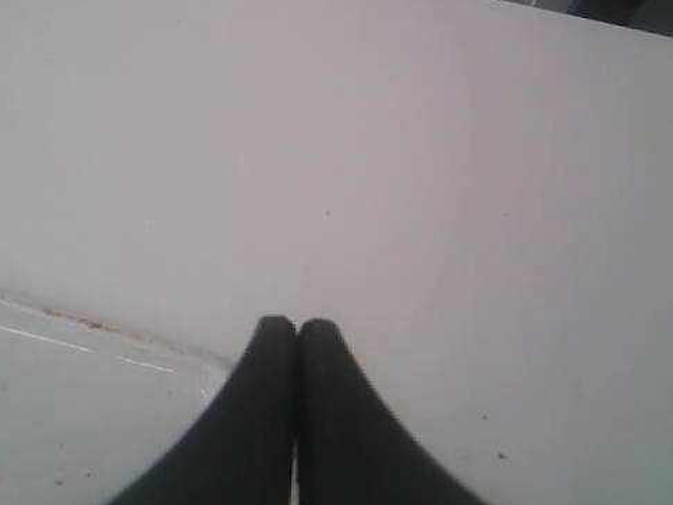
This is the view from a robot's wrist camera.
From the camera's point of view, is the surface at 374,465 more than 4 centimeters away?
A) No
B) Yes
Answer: B
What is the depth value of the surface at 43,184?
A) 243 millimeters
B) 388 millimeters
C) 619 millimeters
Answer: B
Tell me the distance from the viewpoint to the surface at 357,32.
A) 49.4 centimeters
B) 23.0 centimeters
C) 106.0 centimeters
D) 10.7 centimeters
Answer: A
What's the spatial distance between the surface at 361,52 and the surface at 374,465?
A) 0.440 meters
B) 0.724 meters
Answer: A
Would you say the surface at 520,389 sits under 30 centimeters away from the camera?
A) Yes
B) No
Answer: B
